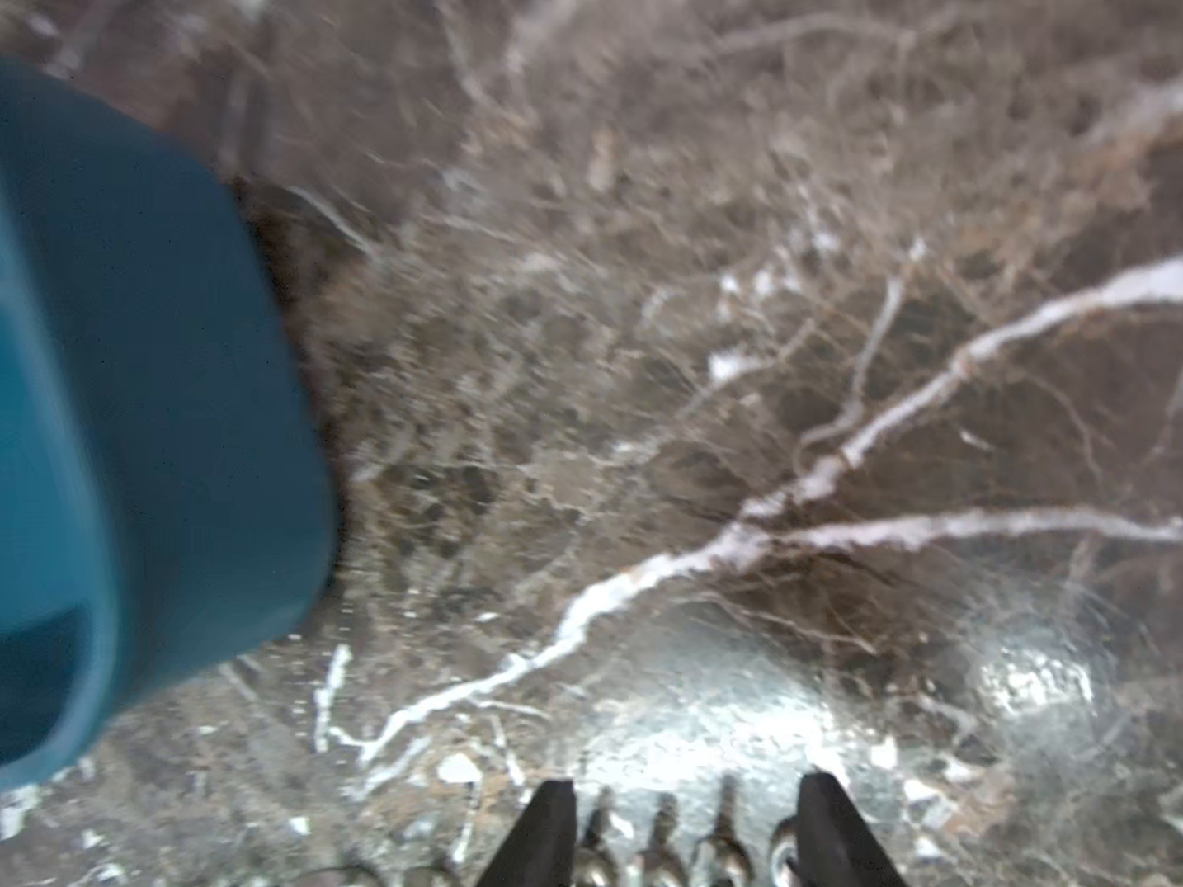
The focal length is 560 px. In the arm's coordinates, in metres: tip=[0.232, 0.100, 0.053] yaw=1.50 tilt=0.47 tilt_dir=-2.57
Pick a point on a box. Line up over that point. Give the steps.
Box: pixel (61, 428)
Going straight down, the gripper lands at: (733, 693)
Error right in the picture ≈ -0.111 m
Error up in the picture ≈ 0.060 m
Picture right, in the arm's axes = (cos(yaw), sin(yaw)) = (cos(1.50), sin(1.50)) = (0.071, 0.997)
Picture up, in the arm's axes = (-sin(yaw), cos(yaw)) = (-0.997, 0.071)
Move = error right * picture right + error up * picture up = -0.111 * (0.071, 0.997) + 0.060 * (-0.997, 0.071) = (-0.068, -0.106) m
Target = tip + move = (0.232, 0.100) + (-0.068, -0.106) = (0.164, -0.006) m
Distance to move = sqrt((-0.068)^2 + (-0.106)^2) = 0.126 m
Lined up already (within 0.02 m)? 0.126 >= 0.02, so no
